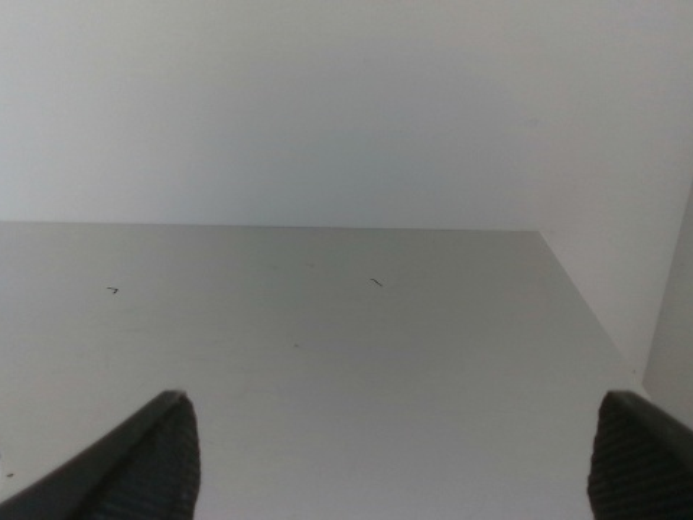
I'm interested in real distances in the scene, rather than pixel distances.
The point at (x=510, y=78) lies at a distance from the point at (x=454, y=442) of about thirty-seven centimetres.
The camera sees the point at (x=322, y=81) at a depth of sixty-one centimetres.
The point at (x=467, y=48) lies at roughly sixty centimetres from the camera.
The depth of the point at (x=454, y=442) is thirty-seven centimetres.
